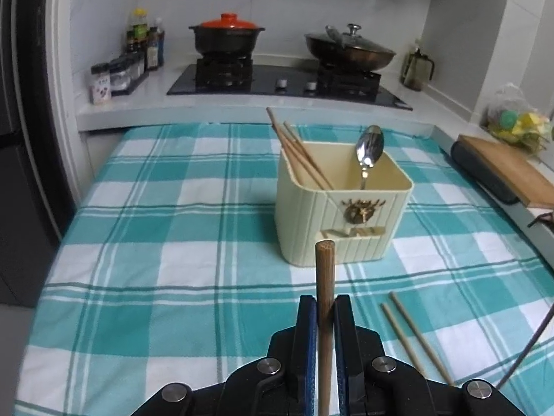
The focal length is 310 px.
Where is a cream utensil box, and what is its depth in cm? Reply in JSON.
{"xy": [361, 221], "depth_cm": 37.3}
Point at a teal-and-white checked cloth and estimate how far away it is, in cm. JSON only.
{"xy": [170, 282], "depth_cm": 34.2}
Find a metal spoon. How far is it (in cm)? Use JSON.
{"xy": [369, 146], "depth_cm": 43.2}
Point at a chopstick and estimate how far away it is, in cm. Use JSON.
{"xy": [436, 360], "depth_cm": 31.7}
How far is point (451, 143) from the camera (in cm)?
77.8
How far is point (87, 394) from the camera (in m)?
0.207
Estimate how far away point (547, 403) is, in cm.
27.3
